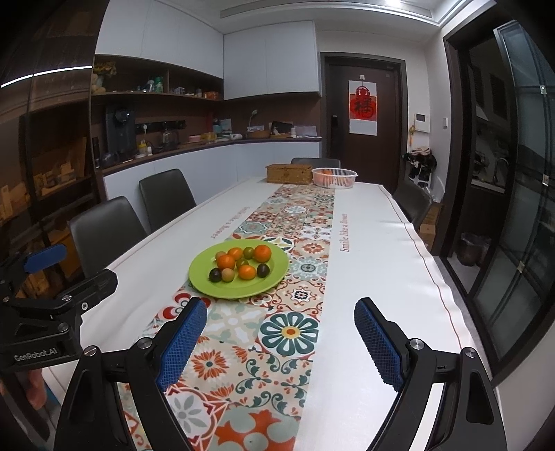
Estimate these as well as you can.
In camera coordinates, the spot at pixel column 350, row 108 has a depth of 204 cm.
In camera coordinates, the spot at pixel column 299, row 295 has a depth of 39 cm.
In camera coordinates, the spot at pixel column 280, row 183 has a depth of 121 cm.
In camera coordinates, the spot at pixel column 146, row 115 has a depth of 132 cm.
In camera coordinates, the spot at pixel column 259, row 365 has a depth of 26 cm.
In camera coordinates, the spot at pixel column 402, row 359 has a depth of 6 cm.
